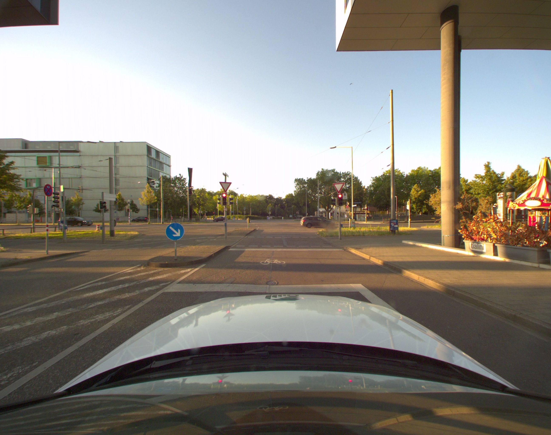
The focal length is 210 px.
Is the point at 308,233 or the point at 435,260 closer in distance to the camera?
the point at 435,260

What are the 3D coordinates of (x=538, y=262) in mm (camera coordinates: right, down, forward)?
(6994, 1240, 5557)

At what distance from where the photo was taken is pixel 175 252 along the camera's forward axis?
851 centimetres

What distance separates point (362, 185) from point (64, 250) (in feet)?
199

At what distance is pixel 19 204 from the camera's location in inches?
1462

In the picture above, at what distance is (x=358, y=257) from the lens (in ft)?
26.3

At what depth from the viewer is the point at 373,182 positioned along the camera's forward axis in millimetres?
71312

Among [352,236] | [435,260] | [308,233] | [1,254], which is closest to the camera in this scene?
[435,260]

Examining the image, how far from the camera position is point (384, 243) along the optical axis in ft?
35.8

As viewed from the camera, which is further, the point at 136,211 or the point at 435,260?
the point at 136,211

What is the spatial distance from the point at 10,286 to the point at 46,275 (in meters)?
0.90

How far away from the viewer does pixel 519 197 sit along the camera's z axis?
7.94m

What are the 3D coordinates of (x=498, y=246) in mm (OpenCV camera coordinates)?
(6876, 925, 6471)

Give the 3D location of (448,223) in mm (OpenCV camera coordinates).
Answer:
(7611, 308, 9307)

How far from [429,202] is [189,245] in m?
12.6

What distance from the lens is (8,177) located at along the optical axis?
23813 millimetres

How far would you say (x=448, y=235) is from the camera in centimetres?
931

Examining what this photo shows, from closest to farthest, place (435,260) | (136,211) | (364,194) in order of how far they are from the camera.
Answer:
1. (435,260)
2. (364,194)
3. (136,211)

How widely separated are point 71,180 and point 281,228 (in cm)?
8233

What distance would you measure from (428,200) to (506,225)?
181 inches

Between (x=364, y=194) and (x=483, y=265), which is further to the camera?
(x=364, y=194)

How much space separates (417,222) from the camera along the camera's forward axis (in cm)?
3516

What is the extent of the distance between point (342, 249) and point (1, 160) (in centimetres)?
3645
